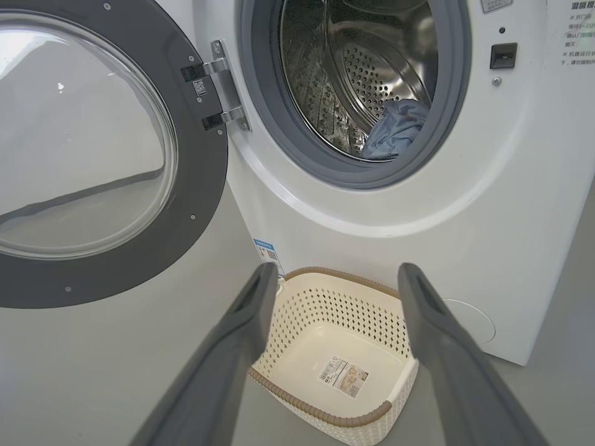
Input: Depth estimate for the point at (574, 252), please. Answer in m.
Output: About 0.601 metres.
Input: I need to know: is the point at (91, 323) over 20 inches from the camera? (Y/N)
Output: Y.
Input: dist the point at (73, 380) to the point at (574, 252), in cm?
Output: About 111.9 centimetres.
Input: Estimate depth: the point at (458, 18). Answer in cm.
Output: About 26.5 centimetres.
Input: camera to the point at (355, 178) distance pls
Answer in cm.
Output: About 45.6 centimetres.
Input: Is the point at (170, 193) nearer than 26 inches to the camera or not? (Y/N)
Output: Y.
